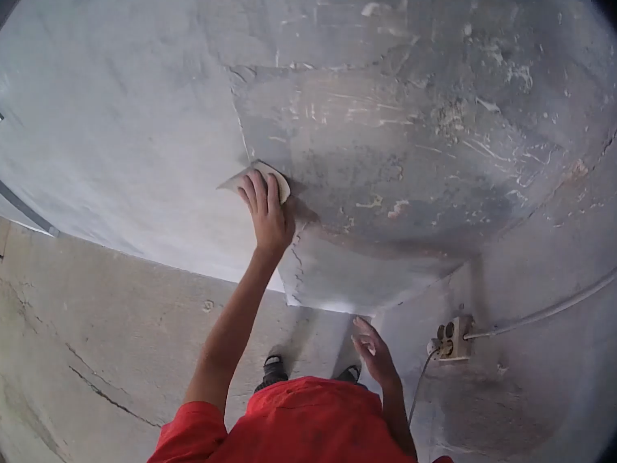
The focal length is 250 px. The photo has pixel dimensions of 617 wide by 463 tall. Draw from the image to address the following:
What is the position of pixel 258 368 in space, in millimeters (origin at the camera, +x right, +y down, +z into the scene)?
(-276, 792, 1266)

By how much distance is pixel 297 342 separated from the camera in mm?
1339

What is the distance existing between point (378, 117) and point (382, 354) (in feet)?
1.410

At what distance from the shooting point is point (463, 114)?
21.8cm

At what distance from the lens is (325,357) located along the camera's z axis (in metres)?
1.294

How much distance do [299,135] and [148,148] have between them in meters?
0.381

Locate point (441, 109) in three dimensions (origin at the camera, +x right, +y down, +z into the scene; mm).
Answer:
(149, -133, 223)

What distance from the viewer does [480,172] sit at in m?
0.286

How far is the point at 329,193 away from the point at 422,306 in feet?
1.944

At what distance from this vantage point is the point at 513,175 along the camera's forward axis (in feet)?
0.871

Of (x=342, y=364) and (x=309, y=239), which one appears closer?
(x=309, y=239)

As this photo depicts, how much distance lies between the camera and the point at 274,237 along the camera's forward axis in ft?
1.423

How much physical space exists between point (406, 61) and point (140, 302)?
73.72 inches

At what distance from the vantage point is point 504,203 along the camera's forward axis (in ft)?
1.057

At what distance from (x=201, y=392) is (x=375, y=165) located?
1.354ft

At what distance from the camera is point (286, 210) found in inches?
16.99

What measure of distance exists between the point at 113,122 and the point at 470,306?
0.918 meters

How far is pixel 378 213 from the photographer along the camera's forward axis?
43.2 centimetres

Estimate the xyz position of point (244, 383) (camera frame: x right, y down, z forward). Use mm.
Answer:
(-356, 881, 1213)
